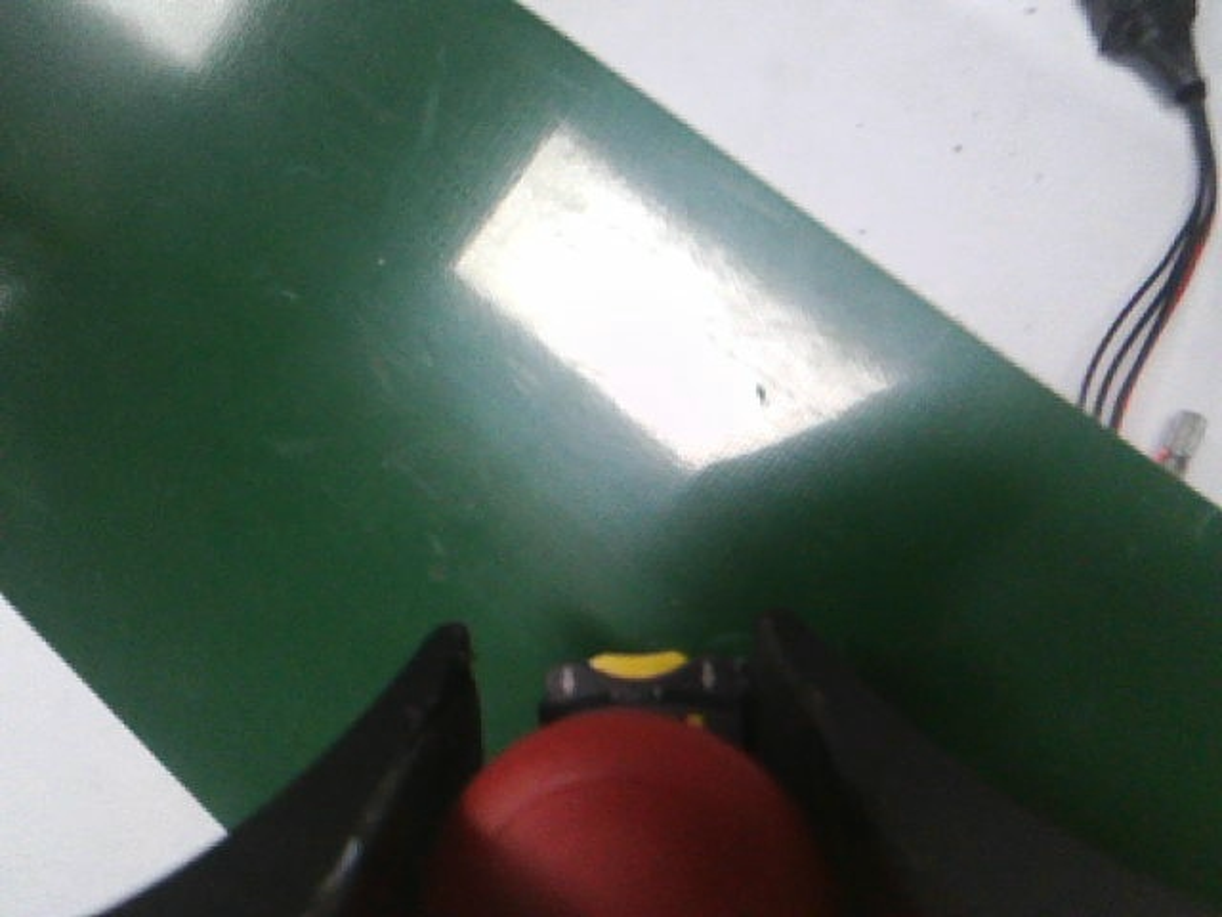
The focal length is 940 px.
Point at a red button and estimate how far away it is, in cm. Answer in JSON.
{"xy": [631, 824], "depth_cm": 8.4}
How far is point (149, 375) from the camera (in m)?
0.181
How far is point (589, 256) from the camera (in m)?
0.166
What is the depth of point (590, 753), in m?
0.090
